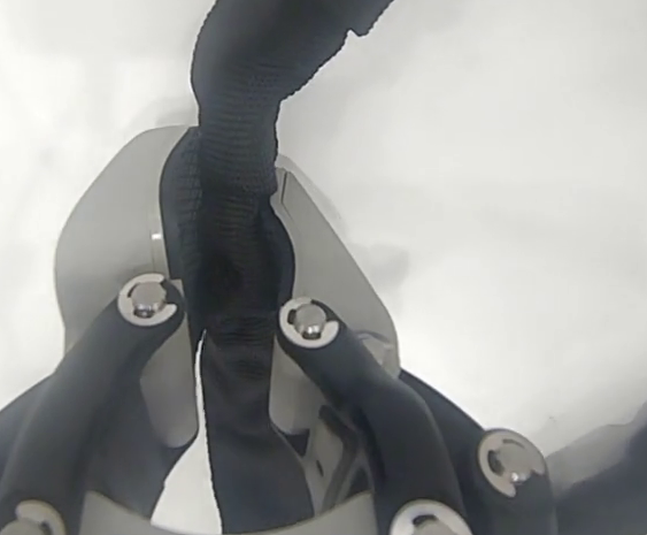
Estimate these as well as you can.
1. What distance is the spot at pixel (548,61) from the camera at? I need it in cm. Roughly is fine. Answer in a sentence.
The depth of the spot at pixel (548,61) is 12 centimeters.
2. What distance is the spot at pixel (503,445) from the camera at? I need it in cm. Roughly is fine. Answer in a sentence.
The depth of the spot at pixel (503,445) is 8 centimeters.
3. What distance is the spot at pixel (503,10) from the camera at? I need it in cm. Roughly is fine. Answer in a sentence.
The depth of the spot at pixel (503,10) is 11 centimeters.
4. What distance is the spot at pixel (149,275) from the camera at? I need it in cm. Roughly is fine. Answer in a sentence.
The depth of the spot at pixel (149,275) is 9 centimeters.
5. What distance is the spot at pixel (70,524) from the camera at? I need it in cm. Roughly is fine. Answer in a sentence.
The depth of the spot at pixel (70,524) is 6 centimeters.
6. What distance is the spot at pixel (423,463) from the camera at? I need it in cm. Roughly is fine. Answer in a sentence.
The depth of the spot at pixel (423,463) is 8 centimeters.
